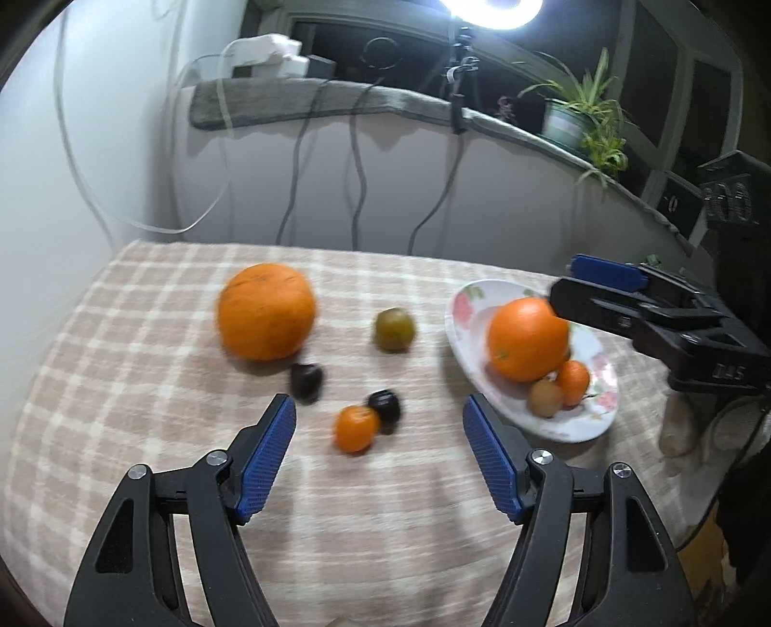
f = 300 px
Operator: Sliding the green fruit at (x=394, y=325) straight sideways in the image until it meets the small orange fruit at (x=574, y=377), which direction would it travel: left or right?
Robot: right
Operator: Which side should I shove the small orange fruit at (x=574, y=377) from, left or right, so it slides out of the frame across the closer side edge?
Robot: left
